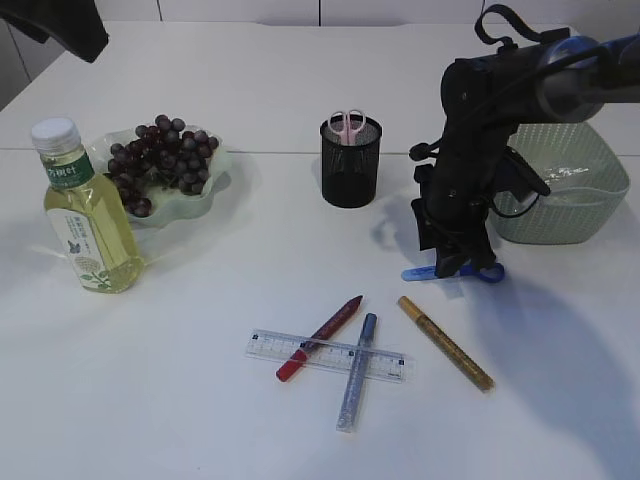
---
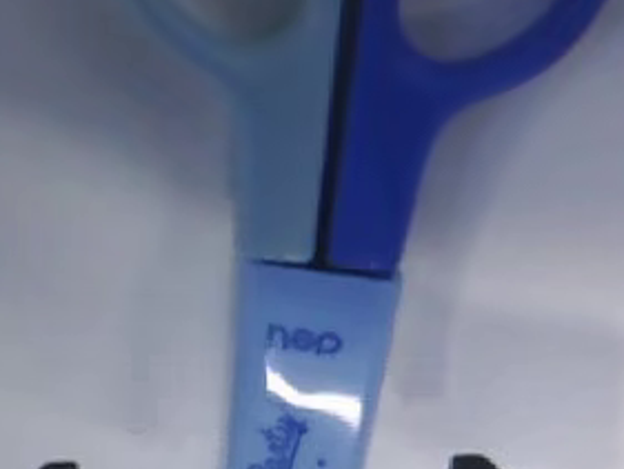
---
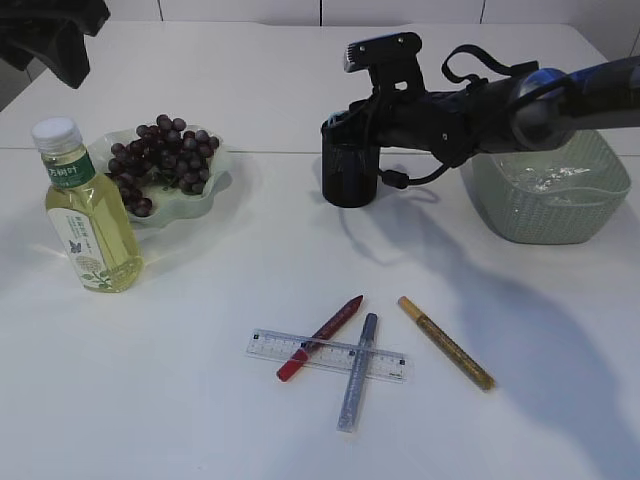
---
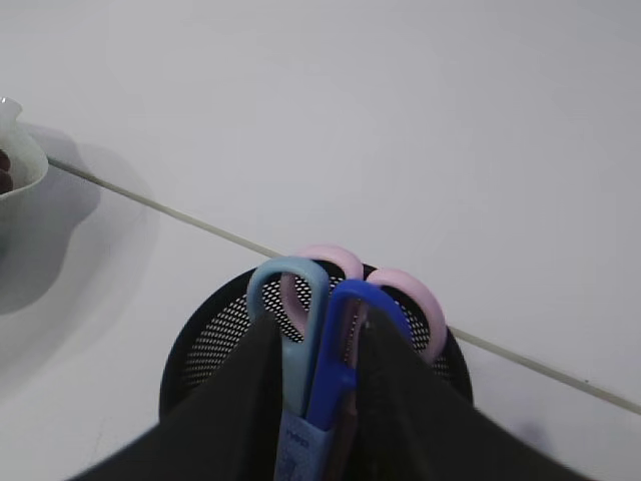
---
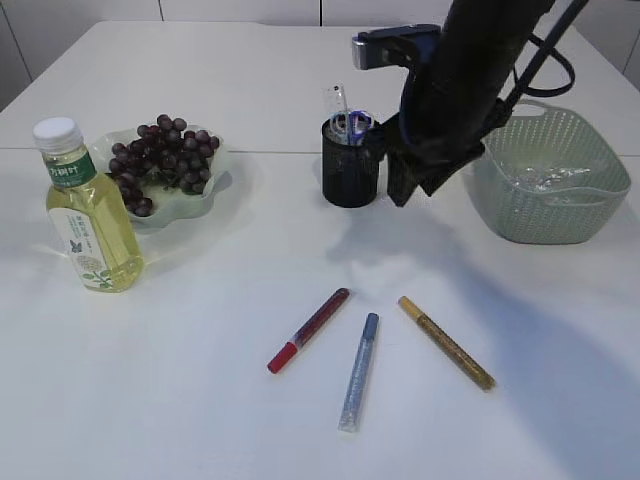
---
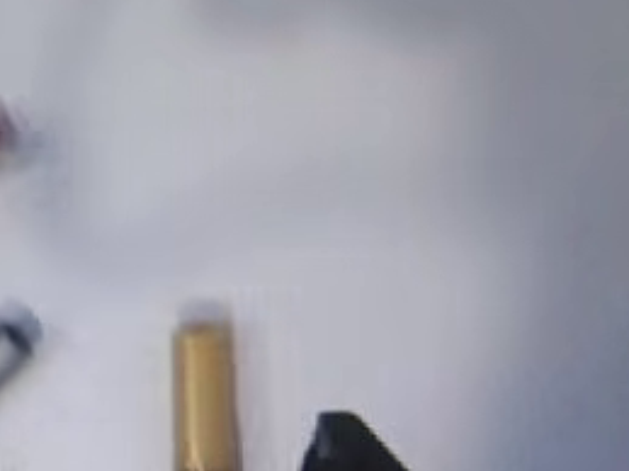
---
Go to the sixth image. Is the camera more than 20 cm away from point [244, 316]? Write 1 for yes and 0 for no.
1

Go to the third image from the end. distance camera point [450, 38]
about 48.1 cm

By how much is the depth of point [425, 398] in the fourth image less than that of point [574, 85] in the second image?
4.1 cm

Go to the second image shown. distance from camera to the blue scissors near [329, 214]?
about 12.4 cm

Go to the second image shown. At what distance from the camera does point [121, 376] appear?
about 13.5 cm

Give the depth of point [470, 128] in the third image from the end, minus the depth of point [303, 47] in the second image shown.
26.1 cm

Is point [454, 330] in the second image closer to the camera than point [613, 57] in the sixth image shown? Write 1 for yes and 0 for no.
1

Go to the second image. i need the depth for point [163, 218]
about 12.8 cm

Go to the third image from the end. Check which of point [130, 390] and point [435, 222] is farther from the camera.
point [435, 222]

